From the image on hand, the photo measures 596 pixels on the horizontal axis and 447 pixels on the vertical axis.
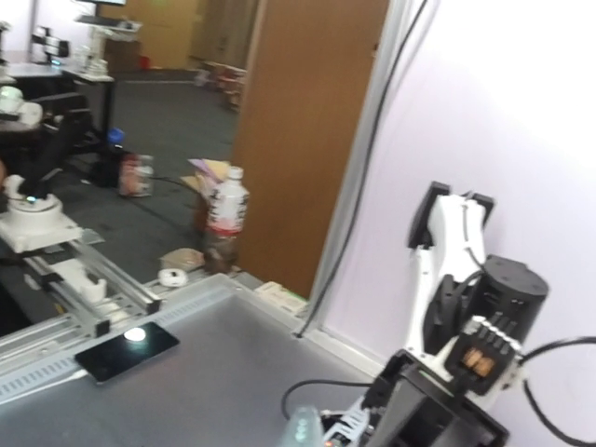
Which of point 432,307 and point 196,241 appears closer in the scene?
point 432,307

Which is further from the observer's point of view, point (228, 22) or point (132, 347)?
point (228, 22)

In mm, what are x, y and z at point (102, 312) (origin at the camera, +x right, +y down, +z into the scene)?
(-337, 156, 799)

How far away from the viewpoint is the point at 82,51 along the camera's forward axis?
2.895 metres

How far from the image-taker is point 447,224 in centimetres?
55.0

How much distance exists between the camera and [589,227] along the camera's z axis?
610mm

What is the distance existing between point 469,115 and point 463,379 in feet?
1.647

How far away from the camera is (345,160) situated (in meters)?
1.420

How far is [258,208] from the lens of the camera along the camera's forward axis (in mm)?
1688

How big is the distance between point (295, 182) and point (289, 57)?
408 millimetres

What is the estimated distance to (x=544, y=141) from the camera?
0.623 meters

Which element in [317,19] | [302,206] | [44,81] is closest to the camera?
[317,19]

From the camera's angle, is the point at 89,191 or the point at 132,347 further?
the point at 89,191

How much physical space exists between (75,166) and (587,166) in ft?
11.916

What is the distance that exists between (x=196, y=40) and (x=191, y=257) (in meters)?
5.136

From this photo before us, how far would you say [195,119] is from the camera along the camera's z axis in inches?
209.06

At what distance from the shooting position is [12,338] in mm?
675

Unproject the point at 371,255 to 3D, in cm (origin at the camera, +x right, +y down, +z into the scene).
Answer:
(13.5, 5.5, 82.2)

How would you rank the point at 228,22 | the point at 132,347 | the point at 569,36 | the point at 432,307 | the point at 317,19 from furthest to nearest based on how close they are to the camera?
the point at 228,22, the point at 317,19, the point at 132,347, the point at 569,36, the point at 432,307

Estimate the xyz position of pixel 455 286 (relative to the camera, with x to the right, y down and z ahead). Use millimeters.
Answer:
(164, 63, 465)

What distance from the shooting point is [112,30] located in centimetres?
295.8

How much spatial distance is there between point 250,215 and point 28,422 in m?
1.226

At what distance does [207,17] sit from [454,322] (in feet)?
21.800
